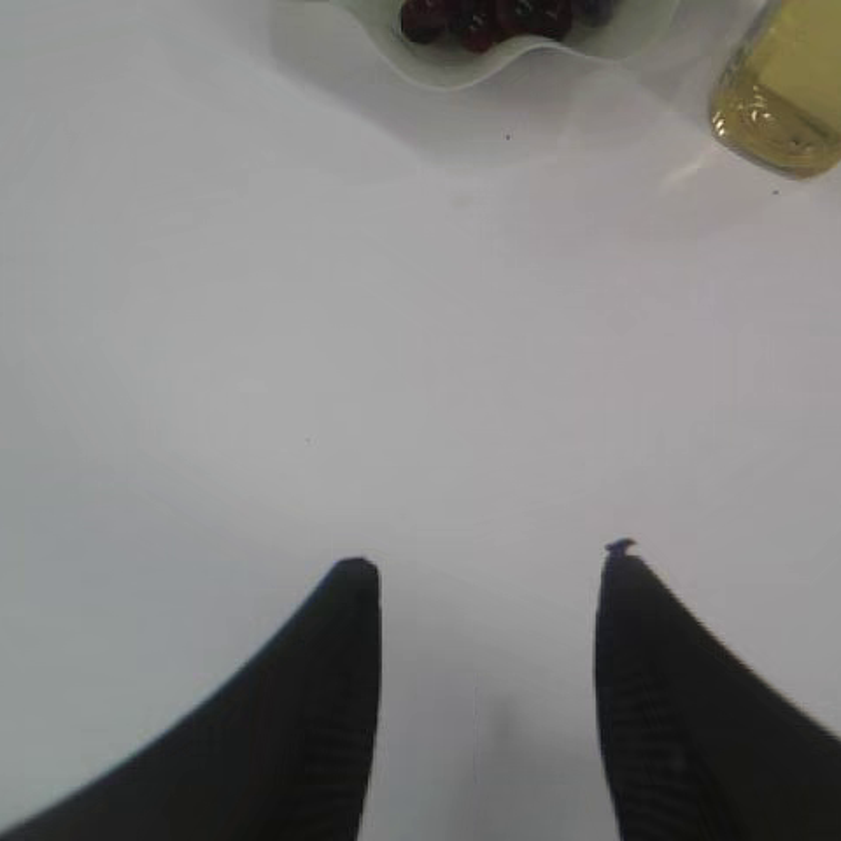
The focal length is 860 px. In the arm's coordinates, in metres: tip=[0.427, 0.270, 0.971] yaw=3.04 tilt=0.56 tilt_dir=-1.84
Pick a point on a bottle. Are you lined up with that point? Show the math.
Bottle: pixel (820, 69)
Going straight down, the gripper lands at: (423, 574)
Gap right in the picture ≈ 0.137 m
Gap up in the picture ≈ 0.182 m
Picture right, in the arm's axes = (cos(yaw), sin(yaw)) = (cos(3.04), sin(3.04)) = (-0.995, 0.101)
Picture up, in the arm's axes = (-sin(yaw), cos(yaw)) = (-0.101, -0.995)
Move = gap right * picture right + gap up * picture up = 0.137 * (-0.995, 0.101) + 0.182 * (-0.101, -0.995) = (-0.155, -0.167) m
Target = tip + move = (0.427, 0.270) + (-0.155, -0.167) = (0.272, 0.103) m
Length of the move = sqrt((-0.155)^2 + (-0.167)^2) = 0.228 m
Lined up (within 0.02 m)? 0.228 >= 0.02, so no
